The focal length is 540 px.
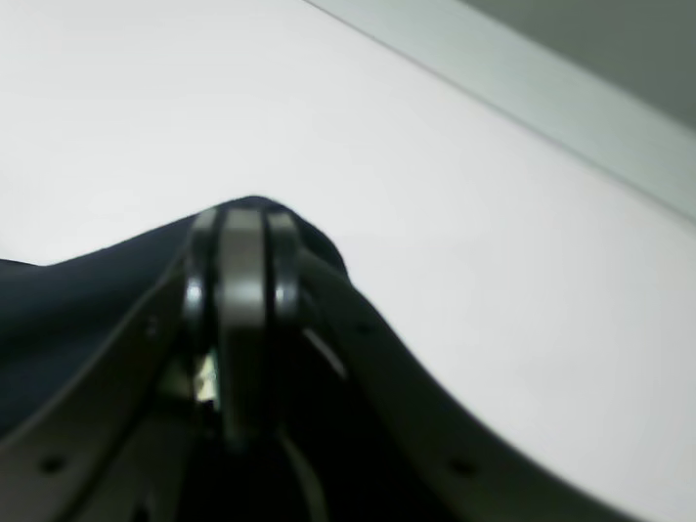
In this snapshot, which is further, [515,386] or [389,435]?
[515,386]

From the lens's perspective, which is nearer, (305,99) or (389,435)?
(389,435)

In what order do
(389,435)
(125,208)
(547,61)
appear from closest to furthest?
1. (389,435)
2. (125,208)
3. (547,61)

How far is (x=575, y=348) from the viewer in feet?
1.185

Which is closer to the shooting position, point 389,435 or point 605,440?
point 389,435

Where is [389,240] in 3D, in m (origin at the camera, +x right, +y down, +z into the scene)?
(0.024, -0.012, 0.343)

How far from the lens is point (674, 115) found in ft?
1.377

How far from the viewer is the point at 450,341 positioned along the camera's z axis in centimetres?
33.8

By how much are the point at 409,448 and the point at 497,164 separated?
34.0 cm

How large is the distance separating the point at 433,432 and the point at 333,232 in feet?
0.888

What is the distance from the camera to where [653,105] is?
1.377ft

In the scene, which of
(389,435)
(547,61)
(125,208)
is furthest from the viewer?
(547,61)

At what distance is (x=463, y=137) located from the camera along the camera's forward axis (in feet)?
1.241

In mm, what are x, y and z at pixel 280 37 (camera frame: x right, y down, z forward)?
(-47, -151, 361)

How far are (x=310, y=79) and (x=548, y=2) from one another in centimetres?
17.0

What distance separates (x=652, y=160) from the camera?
1.348 ft

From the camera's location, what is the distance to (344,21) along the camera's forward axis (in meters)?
0.378

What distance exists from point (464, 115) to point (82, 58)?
0.254 m

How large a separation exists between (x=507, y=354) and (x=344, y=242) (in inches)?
4.70

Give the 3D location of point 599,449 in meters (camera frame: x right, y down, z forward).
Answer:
(0.146, 0.112, 0.349)

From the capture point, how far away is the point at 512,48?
408 mm

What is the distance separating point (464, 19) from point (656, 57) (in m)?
0.126

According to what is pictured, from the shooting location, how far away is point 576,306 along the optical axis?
36.9 cm
